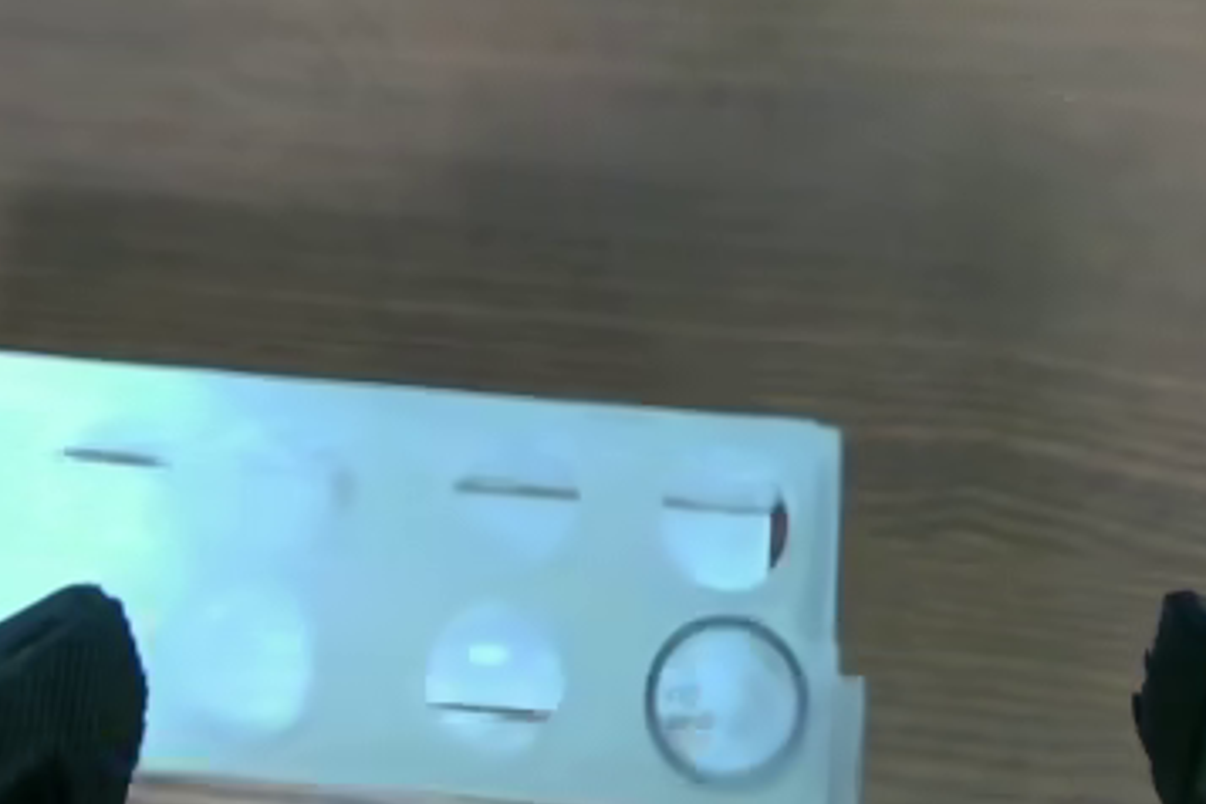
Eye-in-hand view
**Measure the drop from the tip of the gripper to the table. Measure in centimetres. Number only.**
13.0

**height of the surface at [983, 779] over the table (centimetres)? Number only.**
0.0

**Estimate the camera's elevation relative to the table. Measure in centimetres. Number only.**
23.4

